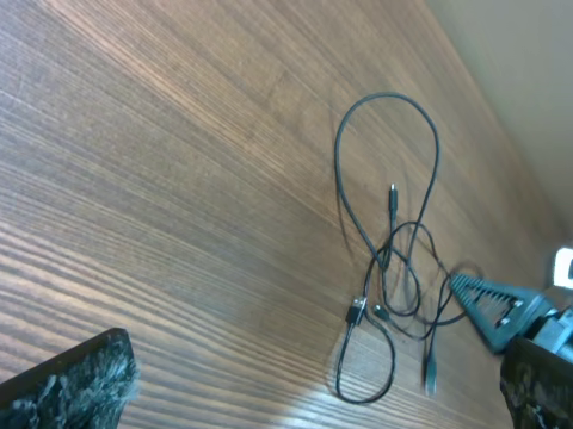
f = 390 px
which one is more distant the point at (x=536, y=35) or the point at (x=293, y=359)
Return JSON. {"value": "point at (x=536, y=35)"}
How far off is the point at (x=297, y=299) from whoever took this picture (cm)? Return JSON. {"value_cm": 34.4}
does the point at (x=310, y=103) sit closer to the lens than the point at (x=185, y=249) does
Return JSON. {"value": false}
